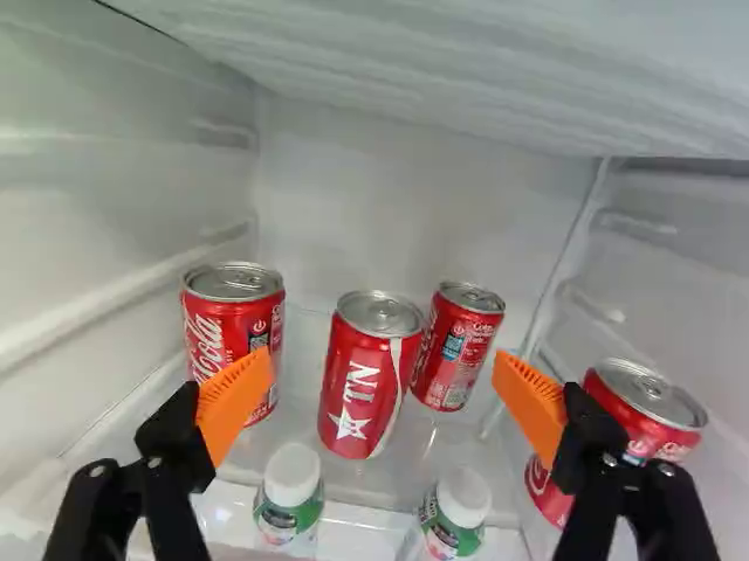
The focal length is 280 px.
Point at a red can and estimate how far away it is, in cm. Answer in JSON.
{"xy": [361, 392], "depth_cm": 16.3}
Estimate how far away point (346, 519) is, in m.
0.297
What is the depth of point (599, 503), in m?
0.088
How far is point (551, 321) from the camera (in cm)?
35.2
